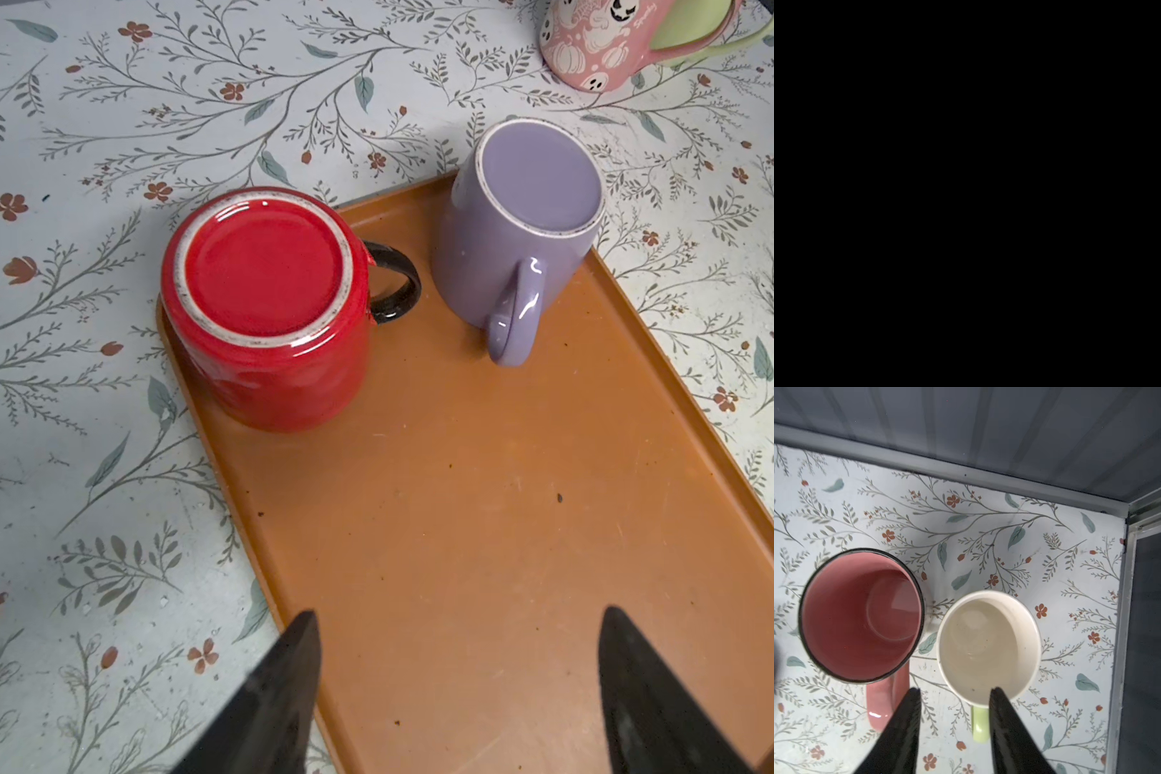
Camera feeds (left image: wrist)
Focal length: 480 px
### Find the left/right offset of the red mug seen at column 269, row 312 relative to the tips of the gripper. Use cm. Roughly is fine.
7 cm to the left

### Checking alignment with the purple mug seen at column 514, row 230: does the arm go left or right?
Right

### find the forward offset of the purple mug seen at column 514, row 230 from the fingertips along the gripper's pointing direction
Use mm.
177 mm

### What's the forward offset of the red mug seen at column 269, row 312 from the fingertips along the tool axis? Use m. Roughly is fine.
0.12 m

